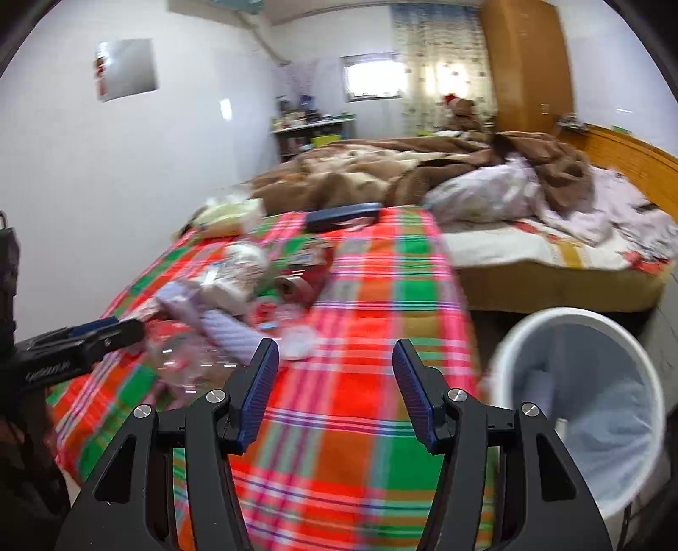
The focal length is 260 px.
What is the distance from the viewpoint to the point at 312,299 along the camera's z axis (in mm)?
292

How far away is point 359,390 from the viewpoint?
0.201 metres

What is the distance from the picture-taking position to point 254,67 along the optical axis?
1.720 m

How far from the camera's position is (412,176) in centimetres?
62.2

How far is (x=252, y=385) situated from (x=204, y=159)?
1823 millimetres

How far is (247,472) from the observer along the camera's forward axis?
149 millimetres

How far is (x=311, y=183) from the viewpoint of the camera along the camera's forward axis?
0.778 meters

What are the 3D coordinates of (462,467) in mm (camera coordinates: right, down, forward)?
(32, 46, 46)

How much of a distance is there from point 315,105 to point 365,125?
0.580m

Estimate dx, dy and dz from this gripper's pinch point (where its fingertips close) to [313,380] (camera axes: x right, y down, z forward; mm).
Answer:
(-18, 51, 87)

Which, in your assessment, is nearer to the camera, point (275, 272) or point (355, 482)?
point (355, 482)

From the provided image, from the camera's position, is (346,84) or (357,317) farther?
(346,84)

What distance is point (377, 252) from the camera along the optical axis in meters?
0.377

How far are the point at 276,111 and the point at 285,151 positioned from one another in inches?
18.33

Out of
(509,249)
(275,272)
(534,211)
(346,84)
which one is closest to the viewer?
(275,272)

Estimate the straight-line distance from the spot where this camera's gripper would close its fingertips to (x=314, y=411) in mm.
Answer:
94

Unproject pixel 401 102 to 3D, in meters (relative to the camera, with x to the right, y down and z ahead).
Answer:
(0.691, -1.777, 2.103)

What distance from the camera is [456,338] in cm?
22.5

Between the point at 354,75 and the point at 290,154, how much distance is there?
1116 mm

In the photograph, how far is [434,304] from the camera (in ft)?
0.884

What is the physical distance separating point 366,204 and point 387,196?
18.2 cm

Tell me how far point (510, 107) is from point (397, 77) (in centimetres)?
117.3

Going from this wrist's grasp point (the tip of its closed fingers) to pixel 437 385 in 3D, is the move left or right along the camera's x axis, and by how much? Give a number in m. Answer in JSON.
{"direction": "right", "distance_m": 0.035}

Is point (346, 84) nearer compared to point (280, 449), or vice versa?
point (280, 449)

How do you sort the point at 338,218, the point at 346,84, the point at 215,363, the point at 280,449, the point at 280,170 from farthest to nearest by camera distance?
the point at 346,84 → the point at 280,170 → the point at 338,218 → the point at 215,363 → the point at 280,449

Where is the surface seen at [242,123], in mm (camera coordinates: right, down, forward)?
(-742, -1282, 1768)

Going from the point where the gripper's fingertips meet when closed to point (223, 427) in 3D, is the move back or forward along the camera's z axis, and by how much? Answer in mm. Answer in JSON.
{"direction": "back", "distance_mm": 65}
